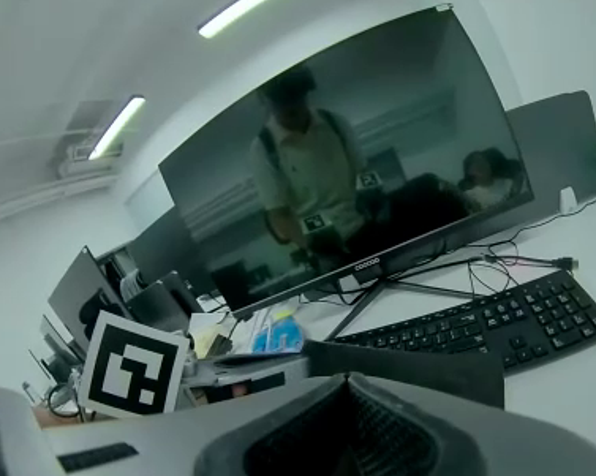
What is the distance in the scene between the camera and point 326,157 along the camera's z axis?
371 mm

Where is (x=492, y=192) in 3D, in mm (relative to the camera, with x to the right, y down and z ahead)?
(301, -80, 295)

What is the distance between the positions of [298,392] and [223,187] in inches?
16.11

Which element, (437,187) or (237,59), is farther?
(237,59)

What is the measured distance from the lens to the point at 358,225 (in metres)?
0.38

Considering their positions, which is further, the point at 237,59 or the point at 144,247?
the point at 237,59

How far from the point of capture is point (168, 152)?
3.35m

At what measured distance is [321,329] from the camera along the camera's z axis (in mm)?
476

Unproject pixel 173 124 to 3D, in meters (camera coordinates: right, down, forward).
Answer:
(-1.805, -1.603, 3.179)

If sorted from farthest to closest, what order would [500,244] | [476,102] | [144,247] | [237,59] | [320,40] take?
[237,59]
[320,40]
[144,247]
[500,244]
[476,102]

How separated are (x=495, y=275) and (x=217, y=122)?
0.57 m

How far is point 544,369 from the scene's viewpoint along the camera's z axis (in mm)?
141

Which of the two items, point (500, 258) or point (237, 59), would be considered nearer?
point (500, 258)

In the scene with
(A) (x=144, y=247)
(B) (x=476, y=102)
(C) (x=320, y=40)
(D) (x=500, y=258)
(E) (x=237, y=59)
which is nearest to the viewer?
(B) (x=476, y=102)

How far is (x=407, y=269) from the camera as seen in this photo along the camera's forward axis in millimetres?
488

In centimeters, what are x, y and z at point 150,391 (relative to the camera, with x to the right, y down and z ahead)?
(-10.0, 9.5, 13.1)

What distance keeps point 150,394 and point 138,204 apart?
458.4 cm

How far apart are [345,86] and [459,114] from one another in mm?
183

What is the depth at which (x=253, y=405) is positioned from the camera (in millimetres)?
75

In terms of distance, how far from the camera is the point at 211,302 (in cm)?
105.2

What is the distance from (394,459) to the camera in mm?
57

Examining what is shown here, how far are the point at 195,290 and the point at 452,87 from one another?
3.536 ft

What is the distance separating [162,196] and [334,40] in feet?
10.57
